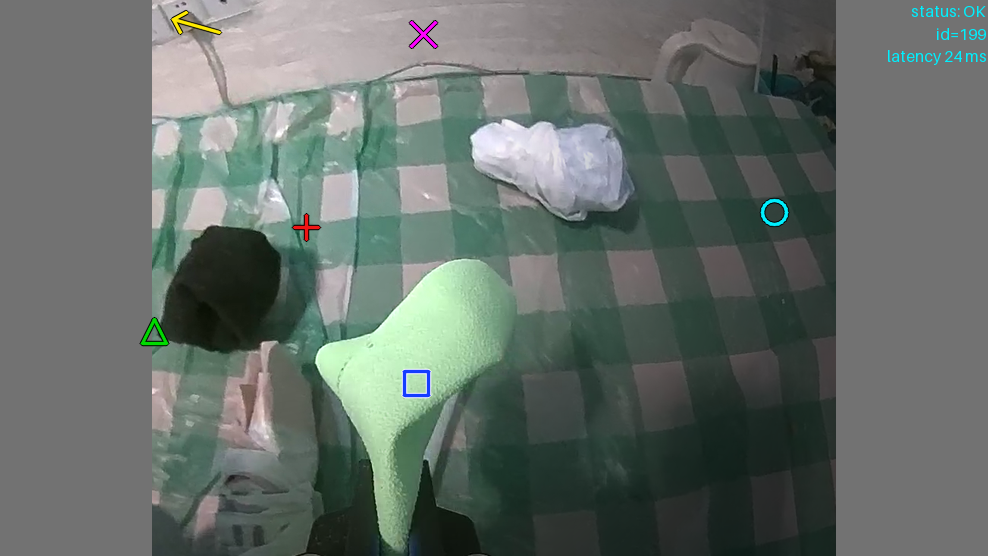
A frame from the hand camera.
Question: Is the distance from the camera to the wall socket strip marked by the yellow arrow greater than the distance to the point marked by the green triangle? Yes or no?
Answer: yes

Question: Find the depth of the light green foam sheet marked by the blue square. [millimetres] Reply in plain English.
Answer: Roughly 96mm from the viewpoint.

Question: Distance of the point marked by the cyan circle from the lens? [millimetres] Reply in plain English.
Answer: Looks like 281mm.

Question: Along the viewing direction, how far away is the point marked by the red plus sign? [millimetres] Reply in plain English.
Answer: It's about 269mm away.

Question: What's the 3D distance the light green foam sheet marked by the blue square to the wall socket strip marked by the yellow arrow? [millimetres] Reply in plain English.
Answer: Roughly 949mm in a straight line.

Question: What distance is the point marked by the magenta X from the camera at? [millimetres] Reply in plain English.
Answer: Roughly 781mm.

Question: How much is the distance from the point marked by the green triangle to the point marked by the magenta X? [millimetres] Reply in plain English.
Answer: Roughly 742mm in a straight line.

